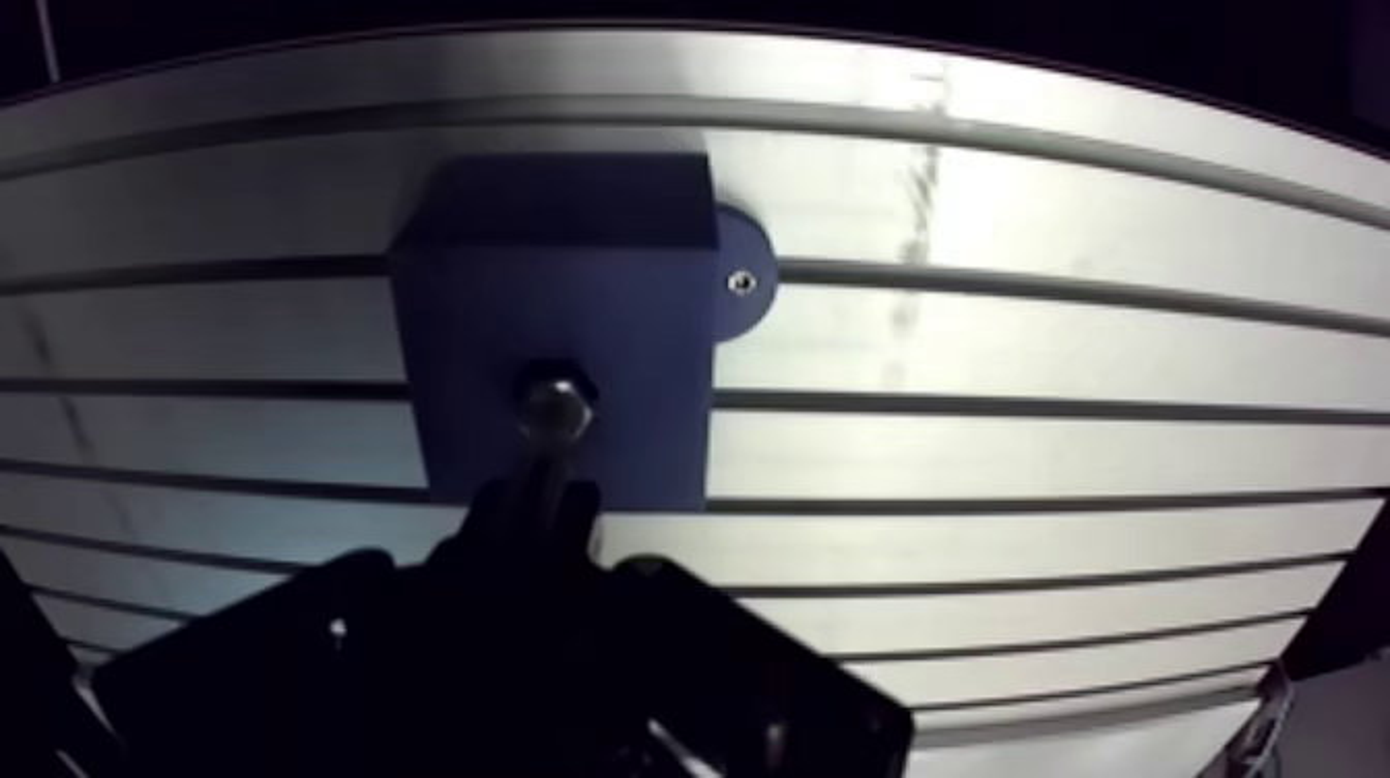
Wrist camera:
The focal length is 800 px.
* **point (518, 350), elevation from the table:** 0.07 meters.
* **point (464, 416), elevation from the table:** 0.07 meters.
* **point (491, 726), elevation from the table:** 0.18 meters.
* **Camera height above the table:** 0.22 meters.
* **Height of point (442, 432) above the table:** 0.07 meters.
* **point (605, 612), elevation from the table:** 0.15 meters.
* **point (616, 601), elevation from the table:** 0.14 meters.
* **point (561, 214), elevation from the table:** 0.05 meters.
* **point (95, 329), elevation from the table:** 0.00 meters.
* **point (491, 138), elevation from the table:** 0.00 meters.
